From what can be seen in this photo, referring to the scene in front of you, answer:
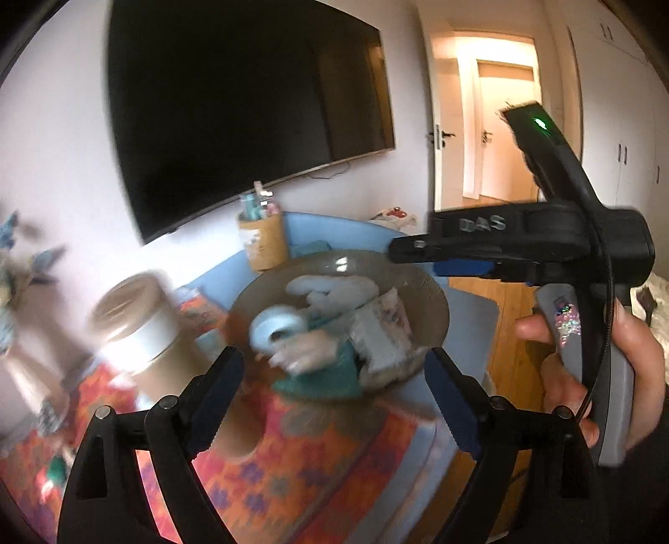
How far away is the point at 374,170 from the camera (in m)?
1.03

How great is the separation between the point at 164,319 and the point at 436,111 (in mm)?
1729

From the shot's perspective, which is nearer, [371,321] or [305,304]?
[371,321]

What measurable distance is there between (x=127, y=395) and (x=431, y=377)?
40.8cm

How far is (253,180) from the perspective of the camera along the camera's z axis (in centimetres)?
48.3

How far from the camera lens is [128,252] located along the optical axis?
15.33 inches

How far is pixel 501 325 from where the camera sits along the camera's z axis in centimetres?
125.0

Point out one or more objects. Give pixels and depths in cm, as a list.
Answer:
- pale blue plush rabbit (335, 293): 36.0 cm
- orange patterned cloth (293, 460): 20.6 cm
- bamboo pen cup (264, 243): 47.7 cm
- beige canister (138, 322): 11.2 cm
- teal cloth (322, 377): 24.2 cm
- round woven basket (435, 306): 28.8 cm

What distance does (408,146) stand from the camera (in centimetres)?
124.2

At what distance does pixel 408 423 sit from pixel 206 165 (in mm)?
493

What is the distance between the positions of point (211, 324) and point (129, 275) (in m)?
0.23

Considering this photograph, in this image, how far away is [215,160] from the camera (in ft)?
1.32

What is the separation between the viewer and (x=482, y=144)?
2720 millimetres

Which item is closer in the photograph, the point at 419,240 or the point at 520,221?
the point at 520,221

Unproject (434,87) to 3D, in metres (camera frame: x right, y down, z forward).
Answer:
(0.628, -1.175, 1.157)

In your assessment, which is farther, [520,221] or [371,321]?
[371,321]

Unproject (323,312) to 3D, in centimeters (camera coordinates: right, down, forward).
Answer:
(-1.1, 4.4, 34.2)

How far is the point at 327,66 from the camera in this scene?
20.47 inches
